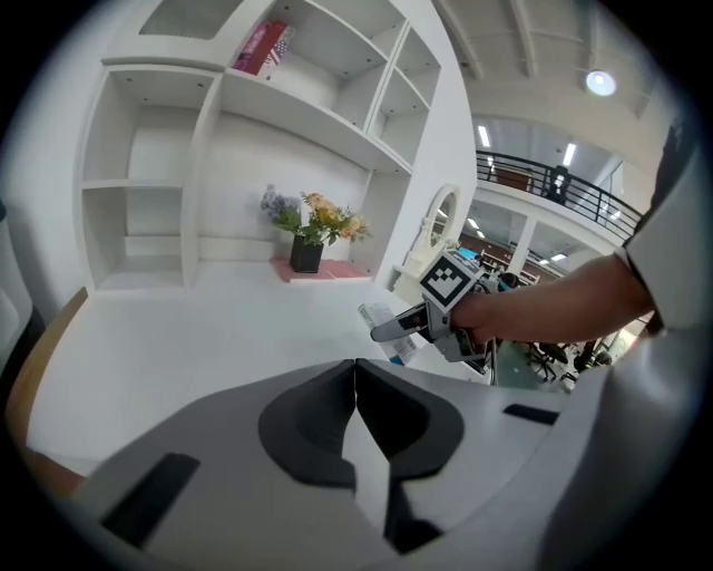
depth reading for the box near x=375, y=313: 31 centimeters.
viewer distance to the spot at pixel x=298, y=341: 33 centimeters.
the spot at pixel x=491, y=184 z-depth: 279 centimeters.
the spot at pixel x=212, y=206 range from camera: 44 centimeters.
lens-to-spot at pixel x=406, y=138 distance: 60 centimeters.
